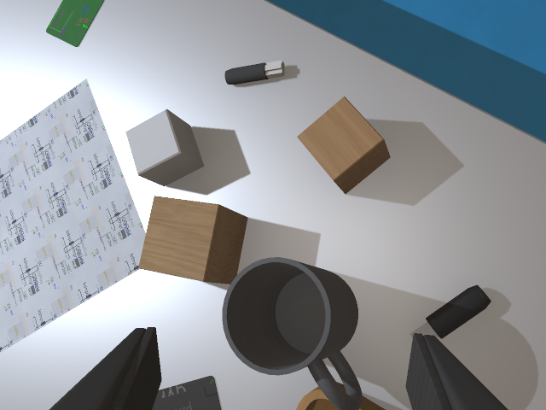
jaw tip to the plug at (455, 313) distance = 23 cm
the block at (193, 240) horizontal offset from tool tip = left 7 cm
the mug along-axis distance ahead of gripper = 20 cm
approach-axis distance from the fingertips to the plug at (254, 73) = 32 cm
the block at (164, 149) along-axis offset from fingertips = 28 cm
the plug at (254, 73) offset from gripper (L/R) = left 3 cm
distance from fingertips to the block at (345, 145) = 23 cm
